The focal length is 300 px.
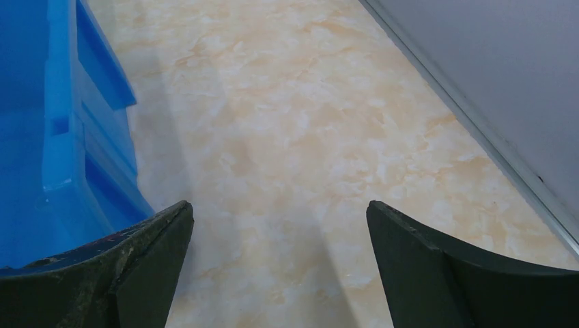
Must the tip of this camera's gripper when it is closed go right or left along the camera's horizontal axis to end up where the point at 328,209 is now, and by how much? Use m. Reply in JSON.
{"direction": "right", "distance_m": 0.033}

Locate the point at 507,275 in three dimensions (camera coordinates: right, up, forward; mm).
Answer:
(44, -22, 58)

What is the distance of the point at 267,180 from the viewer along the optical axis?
0.24m

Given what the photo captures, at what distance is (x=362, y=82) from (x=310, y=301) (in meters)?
0.22

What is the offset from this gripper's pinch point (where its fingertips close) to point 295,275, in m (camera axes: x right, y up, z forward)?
(0.008, -0.054, 0.050)

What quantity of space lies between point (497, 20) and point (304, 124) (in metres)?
0.22

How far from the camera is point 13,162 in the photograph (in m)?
0.24

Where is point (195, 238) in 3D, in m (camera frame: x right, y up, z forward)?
(-0.068, -0.052, 0.212)

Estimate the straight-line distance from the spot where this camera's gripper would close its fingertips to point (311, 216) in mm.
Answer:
79

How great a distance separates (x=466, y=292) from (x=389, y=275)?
5.4 centimetres

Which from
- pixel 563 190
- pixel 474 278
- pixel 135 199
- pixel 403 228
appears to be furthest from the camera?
pixel 563 190

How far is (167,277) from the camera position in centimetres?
11.6

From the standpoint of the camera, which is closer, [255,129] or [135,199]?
[135,199]

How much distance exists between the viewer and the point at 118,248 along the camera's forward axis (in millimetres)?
85

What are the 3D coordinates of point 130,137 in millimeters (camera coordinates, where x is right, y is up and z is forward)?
(-140, 25, 258)

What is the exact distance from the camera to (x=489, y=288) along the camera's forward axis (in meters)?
0.06

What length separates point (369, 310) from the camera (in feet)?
0.62

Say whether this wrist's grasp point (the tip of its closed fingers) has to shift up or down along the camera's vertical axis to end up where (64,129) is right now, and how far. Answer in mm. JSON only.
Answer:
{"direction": "up", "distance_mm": 36}

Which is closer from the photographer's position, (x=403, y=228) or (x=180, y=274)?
(x=403, y=228)

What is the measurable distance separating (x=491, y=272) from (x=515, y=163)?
9.97 inches

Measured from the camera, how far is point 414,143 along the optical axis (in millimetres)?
263

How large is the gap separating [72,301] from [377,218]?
114 millimetres

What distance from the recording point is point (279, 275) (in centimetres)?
19.9

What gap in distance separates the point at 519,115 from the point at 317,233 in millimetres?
245

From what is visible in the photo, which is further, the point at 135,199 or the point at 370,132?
the point at 370,132

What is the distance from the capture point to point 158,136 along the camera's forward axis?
26.1 cm

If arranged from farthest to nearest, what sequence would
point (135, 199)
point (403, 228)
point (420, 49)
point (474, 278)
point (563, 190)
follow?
1. point (420, 49)
2. point (563, 190)
3. point (135, 199)
4. point (403, 228)
5. point (474, 278)
